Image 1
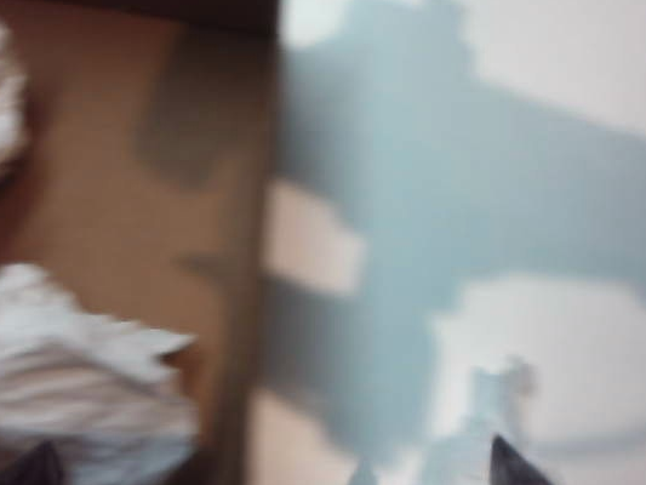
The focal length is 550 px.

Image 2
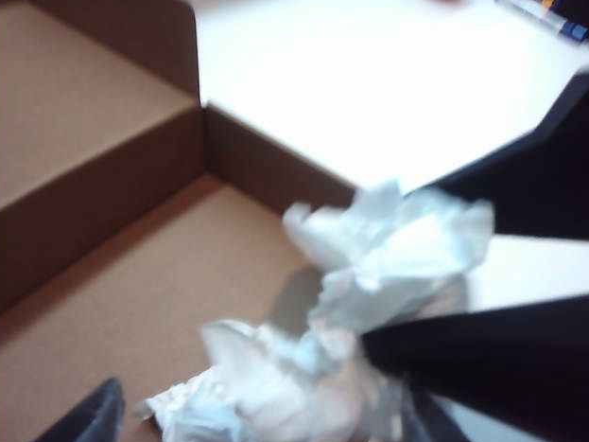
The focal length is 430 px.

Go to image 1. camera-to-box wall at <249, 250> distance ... 18.4 cm
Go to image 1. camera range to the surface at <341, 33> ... 22.6 cm
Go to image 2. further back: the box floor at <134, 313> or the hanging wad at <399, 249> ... the box floor
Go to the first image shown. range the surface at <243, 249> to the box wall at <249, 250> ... 0.2 cm
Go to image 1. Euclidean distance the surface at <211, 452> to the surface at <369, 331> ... 6.0 cm
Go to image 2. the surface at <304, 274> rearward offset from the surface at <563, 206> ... 11.7 cm
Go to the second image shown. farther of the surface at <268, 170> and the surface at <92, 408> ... the surface at <268, 170>
